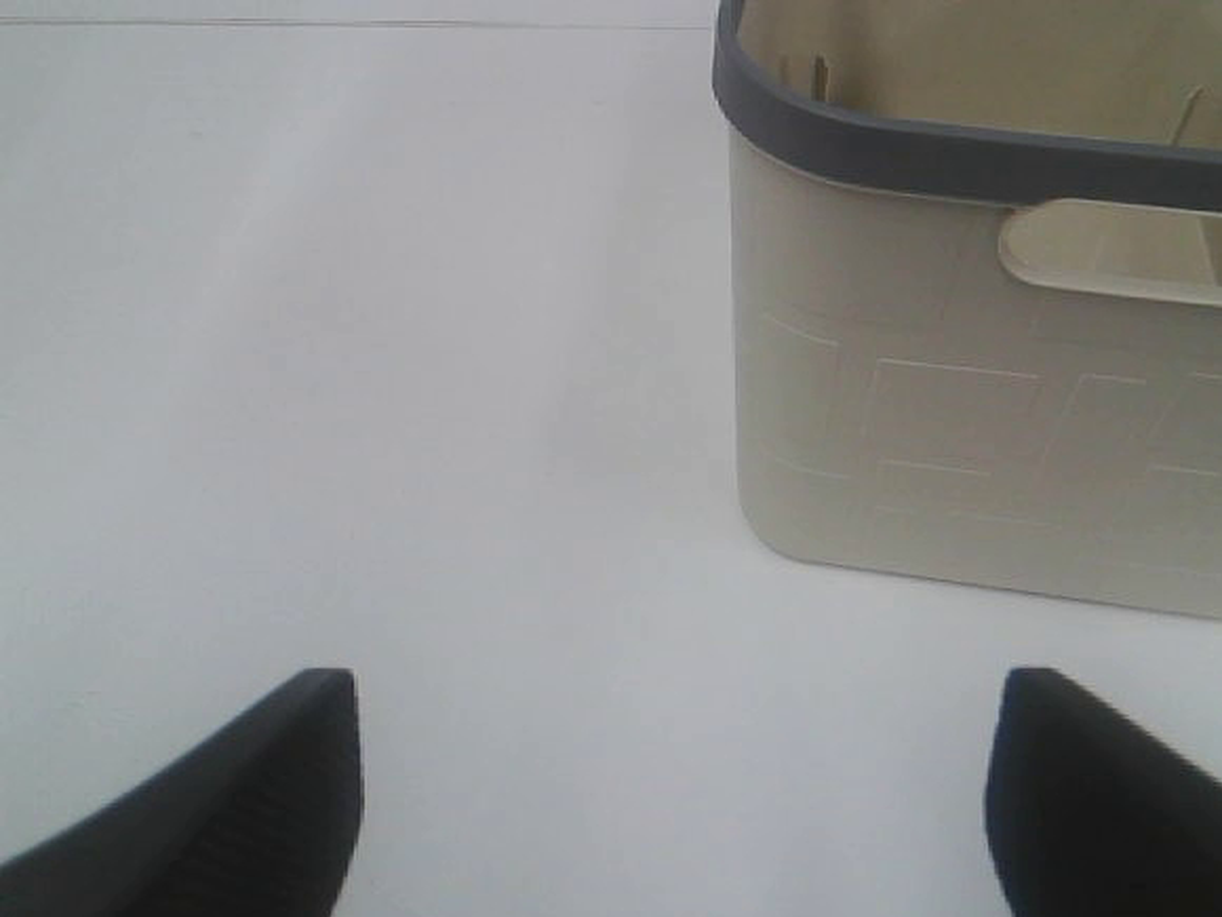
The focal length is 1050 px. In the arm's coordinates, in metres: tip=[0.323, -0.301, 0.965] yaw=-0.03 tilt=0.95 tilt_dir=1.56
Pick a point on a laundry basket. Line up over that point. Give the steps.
Laundry basket: at (1121, 405)
Where the gripper would land: below the image
Gap right in the image ≈ 0.132 m
Gap up in the image ≈ 0.147 m
Image right, in the arm's axes = (cos(yaw), sin(yaw)) = (cos(-0.03), sin(-0.03)) = (1.000, -0.030)
Image up, in the arm's axes = (-sin(yaw), cos(yaw)) = (0.030, 1.000)
Move = gap right × image right + gap up × image up = 0.132 × (1.000, -0.030) + 0.147 × (0.030, 1.000) = (0.136, 0.143) m
New position = tip + move = (0.323, -0.301) + (0.136, 0.143) = (0.459, -0.158) m
Distance to move = √(0.136² + 0.143²) = 0.197 m
Lined up already (within 0.02 m)? 0.197 ≥ 0.02, so no
